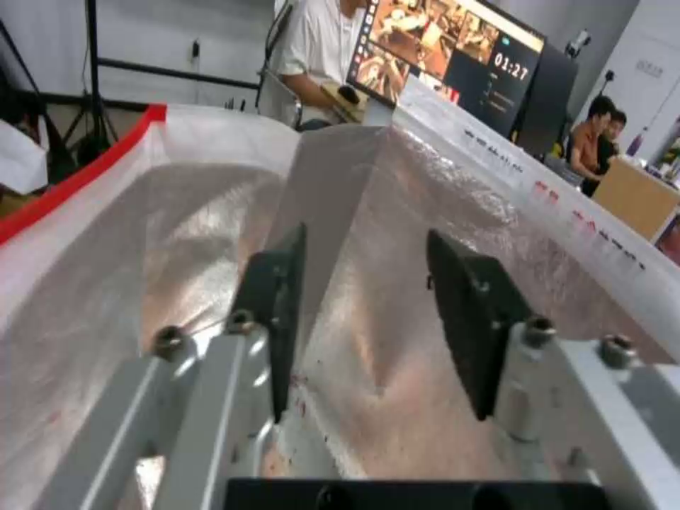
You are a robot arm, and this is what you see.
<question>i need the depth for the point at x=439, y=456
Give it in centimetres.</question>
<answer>30.6 cm</answer>
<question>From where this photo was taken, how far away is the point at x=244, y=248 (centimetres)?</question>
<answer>26.6 cm</answer>
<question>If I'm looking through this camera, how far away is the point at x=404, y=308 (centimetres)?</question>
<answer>32.3 cm</answer>
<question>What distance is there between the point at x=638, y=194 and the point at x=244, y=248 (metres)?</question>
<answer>3.300 m</answer>
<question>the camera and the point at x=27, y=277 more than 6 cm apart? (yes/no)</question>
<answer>yes</answer>
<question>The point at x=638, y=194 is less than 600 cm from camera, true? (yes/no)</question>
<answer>yes</answer>
